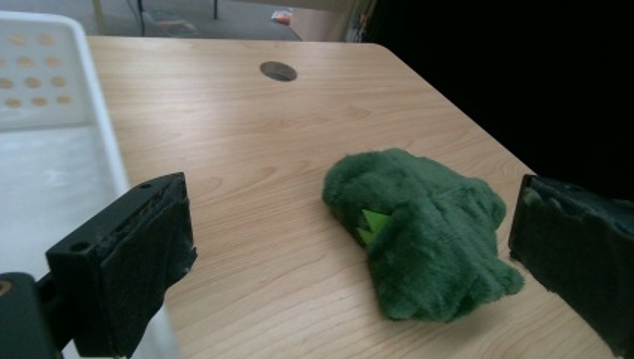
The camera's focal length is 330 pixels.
Find the distance between the spot at <136, 96> and the camera.
[A] 9 inches
[B] 12 inches
[C] 18 inches
[D] 26 inches
-> B
Tell me the distance between the camera and the spot at <205, 262>.
[A] 5 inches
[B] 14 inches
[C] 9 inches
-> C
Camera-to-spot at <145, 139> range?
[A] 47 inches
[B] 11 inches
[C] 98 inches
[D] 23 inches
-> B
what depth is the spot at <219, 147> at
[A] 20 inches
[B] 7 inches
[C] 12 inches
[D] 36 inches
-> C
In this photo, does the spot at <235, 277> lie less than 20 inches from the point the shot was taken from?
[A] No
[B] Yes
-> B
In this picture, how far from the camera is the spot at <302, 154>?
[A] 13 inches
[B] 7 inches
-> A
Tell me how far into the scene the spot at <259, 27> sits, measured from the camera.
[A] 83 inches
[B] 56 inches
-> A
Could you tell me how far apart the spot at <302, 154> and the spot at <235, 277> really are?
[A] 8 inches
[B] 6 inches
-> B
